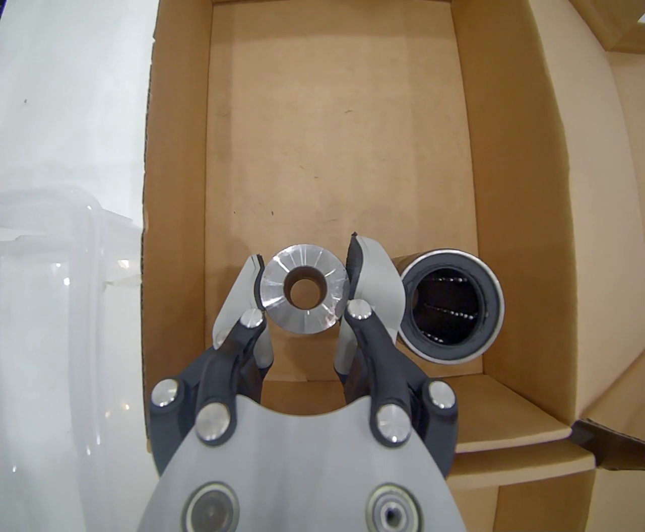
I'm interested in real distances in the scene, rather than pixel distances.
How distant is the spot at pixel [106, 116] from the spot at pixel [475, 337]? Reply in plain English.
Close to 30.0 centimetres.
Give me the depth of the spot at pixel [350, 65]. Reply in plain English.
That's 18.3 centimetres.
Looking at this photo, would you say the spot at pixel [190, 14] is nearer to the camera than the spot at pixel [106, 116]?
Yes
how far away is the open cardboard box located at [331, 142] from the spot at pixel [253, 287]
Reply in plain English.
They're about 13.1 centimetres apart.
which one closer to camera, the spot at pixel [182, 102] or the spot at pixel [388, 158]? Reply in plain English.
I'd say the spot at pixel [182, 102].
need distance the spot at pixel [190, 14] to the spot at pixel [350, 65]
Reply in plain English.
Around 11.9 centimetres.
Can you tell if the spot at pixel [475, 337] is closer to the camera than the open cardboard box located at [331, 142]?
Yes
How far away from the viewer does the spot at pixel [253, 287] sit? Reply in plain English.
It's roughly 10.6 centimetres from the lens.
